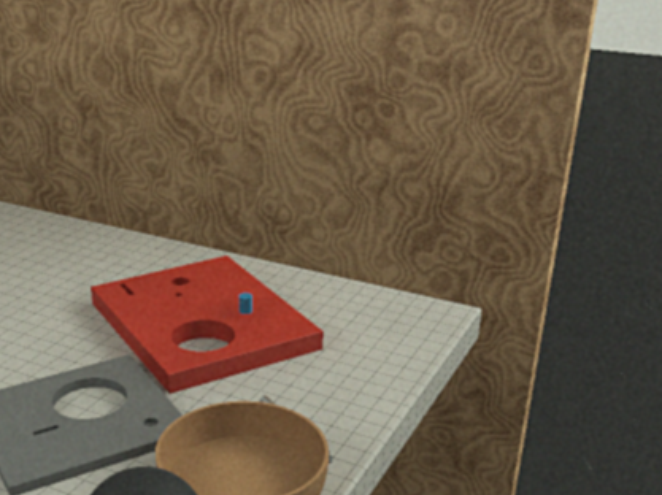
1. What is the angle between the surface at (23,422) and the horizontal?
0°.
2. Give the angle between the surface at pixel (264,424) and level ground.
80°.
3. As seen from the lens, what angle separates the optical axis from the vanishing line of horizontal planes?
24°.
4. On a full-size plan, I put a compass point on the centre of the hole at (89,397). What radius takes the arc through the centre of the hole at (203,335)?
103 mm.
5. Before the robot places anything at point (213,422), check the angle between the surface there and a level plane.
83°.
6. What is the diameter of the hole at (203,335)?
48 mm.
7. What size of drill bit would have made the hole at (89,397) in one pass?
51 mm.
